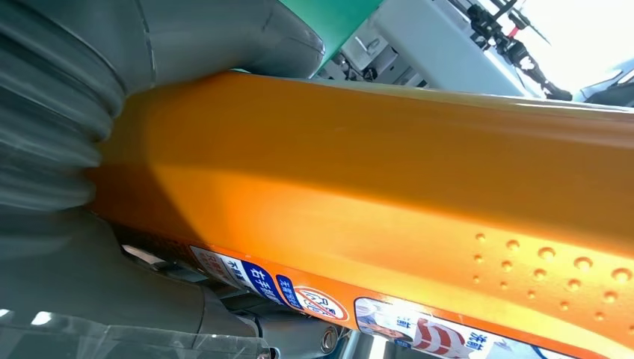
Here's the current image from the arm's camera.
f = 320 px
Say the depth of point [551, 78]. Roughly is fine. Don't use digits.
one hundred fifty-seven centimetres
